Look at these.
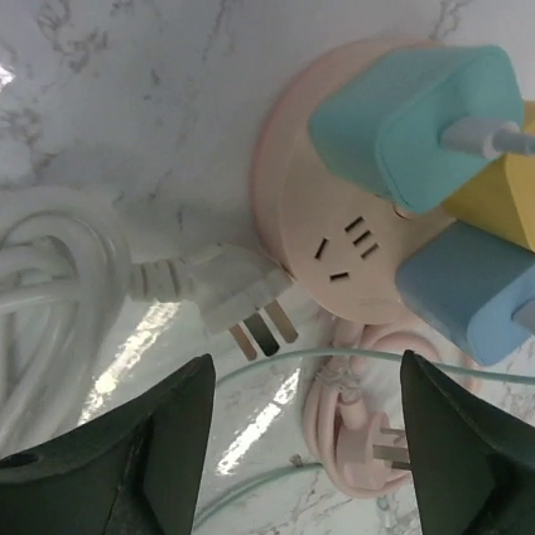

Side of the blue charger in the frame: right.
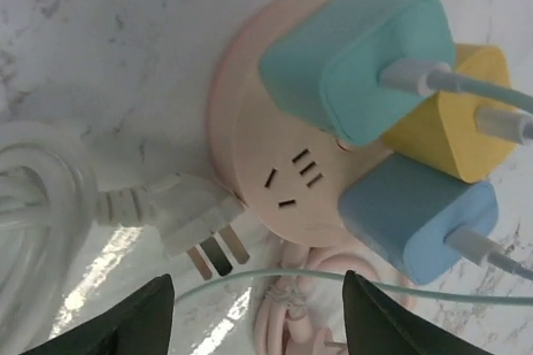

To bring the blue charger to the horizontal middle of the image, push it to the left.
